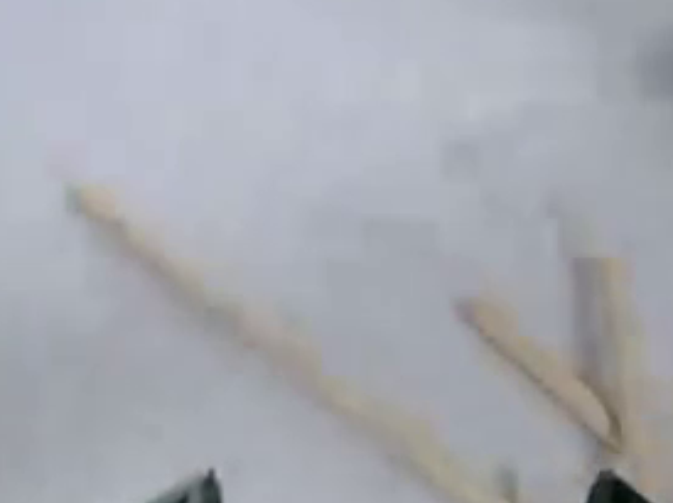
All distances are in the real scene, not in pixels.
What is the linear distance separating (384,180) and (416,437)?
0.057 m

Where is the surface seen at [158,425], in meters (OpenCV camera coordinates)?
(-0.038, 0.037, 0.231)

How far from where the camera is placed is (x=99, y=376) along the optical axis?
0.235m

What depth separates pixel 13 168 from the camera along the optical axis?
0.252 m

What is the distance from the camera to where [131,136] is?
25.3 centimetres

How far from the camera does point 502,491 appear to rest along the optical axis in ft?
0.731

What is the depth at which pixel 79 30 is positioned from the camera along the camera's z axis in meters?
0.263

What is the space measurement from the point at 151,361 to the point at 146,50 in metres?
0.075

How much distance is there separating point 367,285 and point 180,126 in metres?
0.058

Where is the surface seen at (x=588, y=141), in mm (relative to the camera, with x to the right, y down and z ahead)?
(55, -24, 246)

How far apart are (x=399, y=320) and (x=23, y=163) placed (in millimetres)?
94

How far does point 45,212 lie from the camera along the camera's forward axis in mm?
248

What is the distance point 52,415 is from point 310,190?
74 mm

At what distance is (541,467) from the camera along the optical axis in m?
0.224

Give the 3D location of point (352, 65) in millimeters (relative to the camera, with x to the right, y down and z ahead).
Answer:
(4, -43, 256)

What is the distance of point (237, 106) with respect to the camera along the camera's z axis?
254 millimetres

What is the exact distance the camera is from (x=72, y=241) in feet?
0.806

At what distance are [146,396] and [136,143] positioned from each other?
2.32 inches
